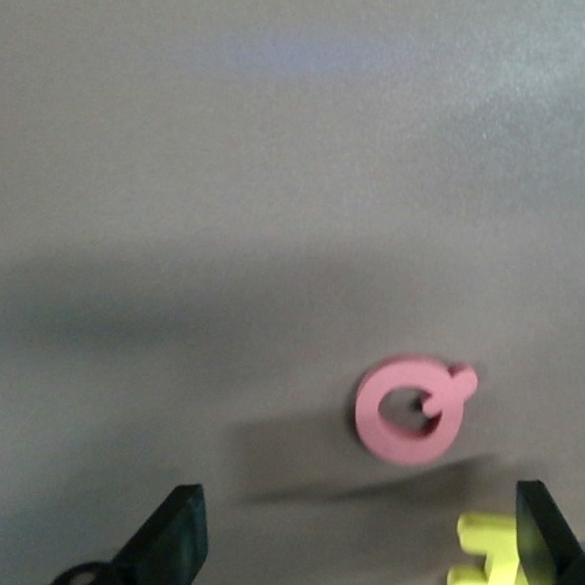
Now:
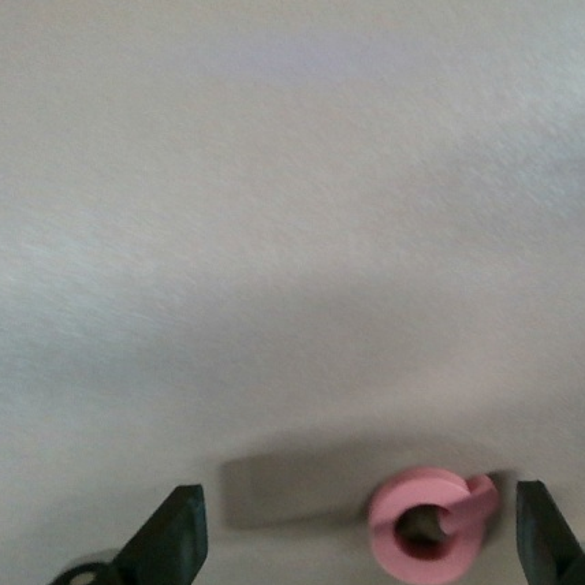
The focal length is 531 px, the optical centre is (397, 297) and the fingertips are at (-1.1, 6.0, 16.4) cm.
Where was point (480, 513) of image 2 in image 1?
[461, 395]
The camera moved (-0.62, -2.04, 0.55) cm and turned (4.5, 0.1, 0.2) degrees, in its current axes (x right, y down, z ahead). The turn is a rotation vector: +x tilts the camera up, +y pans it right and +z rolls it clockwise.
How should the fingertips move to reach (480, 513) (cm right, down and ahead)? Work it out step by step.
Same point in image 1: (461, 395)
Lens distortion: small
With the camera's turn undone = (461, 395) rotated by (-4.5, -0.1, -0.2) degrees = (462, 439)
Parallax in y = 439 − 513 = -74 px
Pixels from centre = 439 − 297 = 142 px
Depth = (focal length × move down − pixels from centre × move ahead) / parallax = (531 × (-2.04) − 142 × 0.55) / (-74) = (-1083.24 − 78.1) / (-74) = -1161.34 / (-74) = 15.7 cm
Right of the camera = (x − centre x) × depth / focal length = (480 − 397) × 15.7 / 531 = 2.5 cm
Down from the camera = (y − centre y) × depth / focal length = (513 − 297) × 15.7 / 531 = 6.4 cm
Offset = (right, down, depth) − fingertips = (2.5, 6.4, 15.7) − (-1.1, 6.0, 16.4) = (3.6, 0.4, -0.7) cm
Between the fingers? maybe
